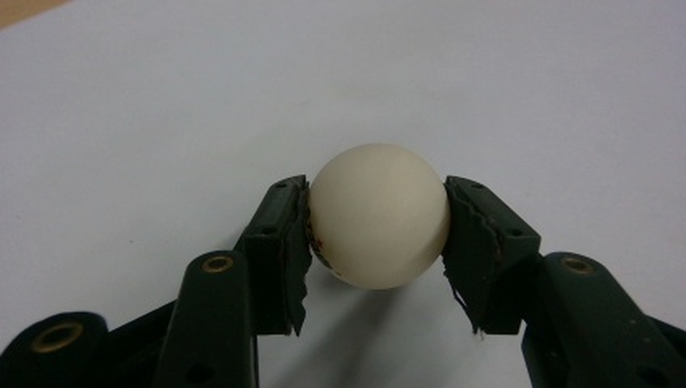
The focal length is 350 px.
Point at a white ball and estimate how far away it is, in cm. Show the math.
Location: (379, 209)
Opposite edges: (379, 144), (379, 288)
Size in the image = 288 - 144 = 144 px
Physical size ≈ 3.7 cm
Distance = focal length · physical size / size in the image = 350 · 3.7 / 144 = 9.0 cm
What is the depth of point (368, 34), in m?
0.18
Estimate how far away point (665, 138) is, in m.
0.15
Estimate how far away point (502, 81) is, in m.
0.17
